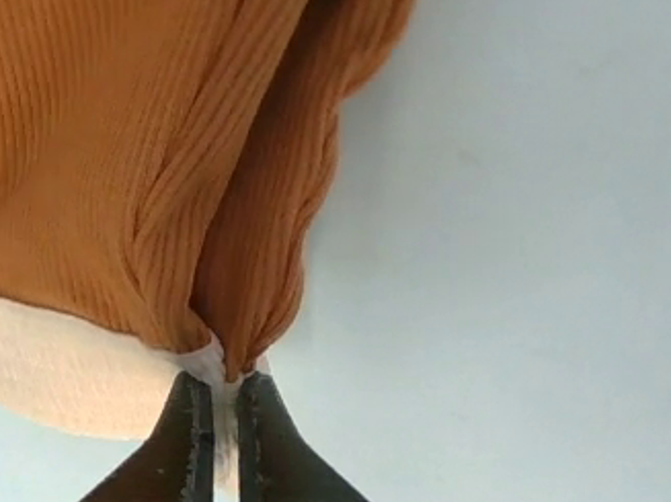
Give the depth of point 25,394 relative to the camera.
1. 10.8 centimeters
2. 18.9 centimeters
2.
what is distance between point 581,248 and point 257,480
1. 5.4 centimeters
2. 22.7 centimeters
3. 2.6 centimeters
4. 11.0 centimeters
4.
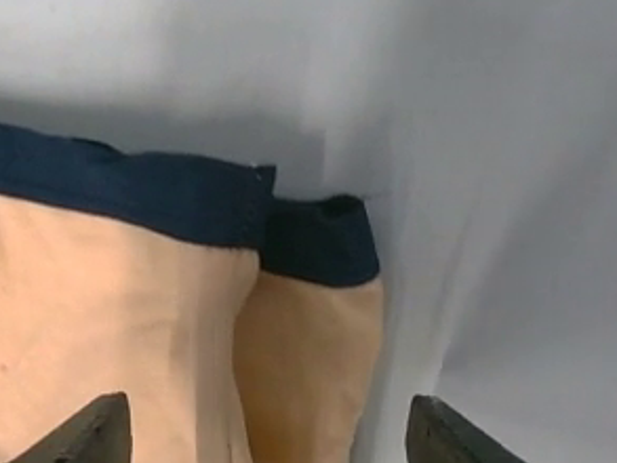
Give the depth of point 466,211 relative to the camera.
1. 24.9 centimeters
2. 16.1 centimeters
2.
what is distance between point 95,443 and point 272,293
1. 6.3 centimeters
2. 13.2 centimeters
1.
